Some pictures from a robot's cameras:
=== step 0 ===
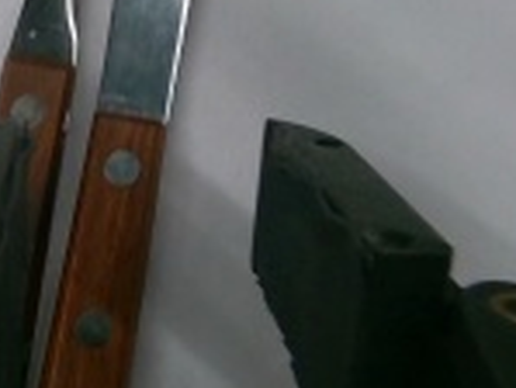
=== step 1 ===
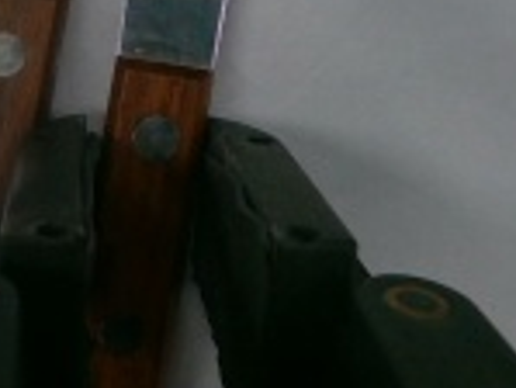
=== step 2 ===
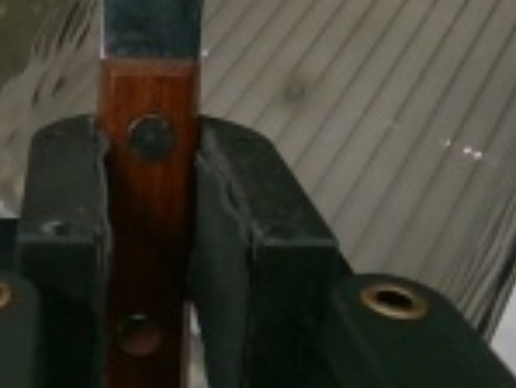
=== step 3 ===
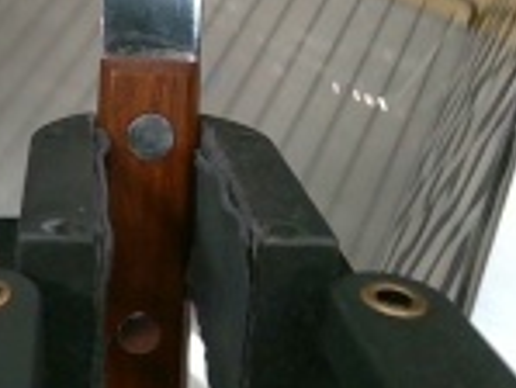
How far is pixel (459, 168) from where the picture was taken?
Around 200mm
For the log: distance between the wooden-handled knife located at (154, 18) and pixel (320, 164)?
Around 156mm
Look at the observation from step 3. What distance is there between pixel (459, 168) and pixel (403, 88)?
Around 69mm
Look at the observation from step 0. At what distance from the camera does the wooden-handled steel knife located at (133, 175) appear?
Around 132mm
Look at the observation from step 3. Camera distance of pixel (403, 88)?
Around 262mm
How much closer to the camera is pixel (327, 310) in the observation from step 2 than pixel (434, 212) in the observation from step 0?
72mm
